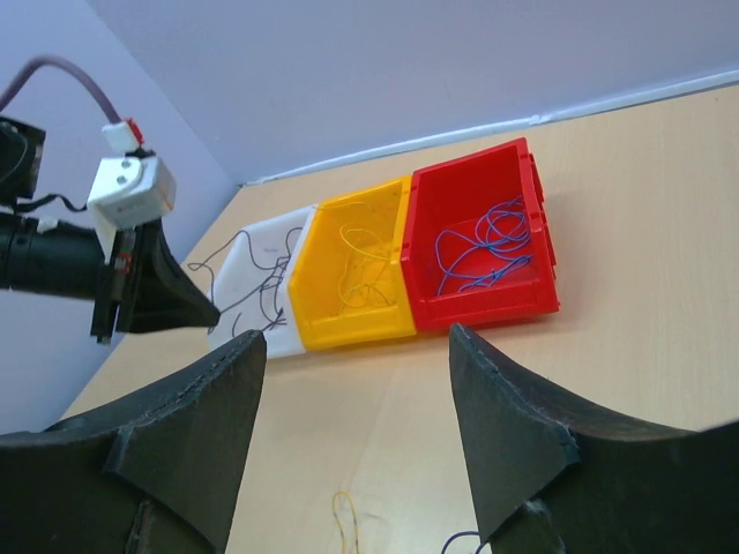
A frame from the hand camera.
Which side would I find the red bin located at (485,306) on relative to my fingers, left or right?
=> Right
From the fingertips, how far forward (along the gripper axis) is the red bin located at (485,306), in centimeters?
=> 14.0 cm
